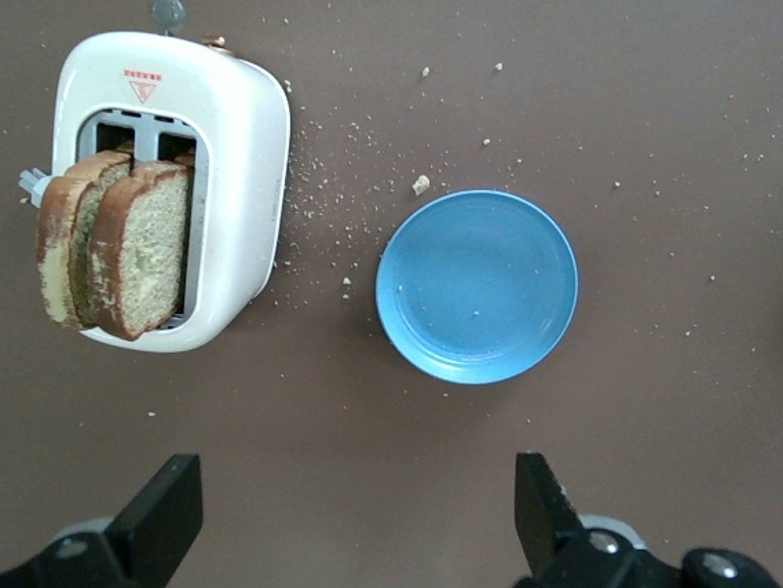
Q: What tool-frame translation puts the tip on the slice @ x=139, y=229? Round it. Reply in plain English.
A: To bring the fingertips to the slice @ x=139, y=229, the gripper must move 14 centimetres left, 7 centimetres up and 15 centimetres forward.
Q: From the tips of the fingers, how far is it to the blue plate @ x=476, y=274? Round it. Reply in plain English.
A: The distance from the fingertips to the blue plate is 39 centimetres.
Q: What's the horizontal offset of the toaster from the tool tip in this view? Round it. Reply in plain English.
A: The off-center distance of the toaster from the gripper centerline is 14 centimetres left.
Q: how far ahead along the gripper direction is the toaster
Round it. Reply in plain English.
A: Along the gripper's pointing direction, the toaster lies ahead of the fingertips by 19 centimetres.
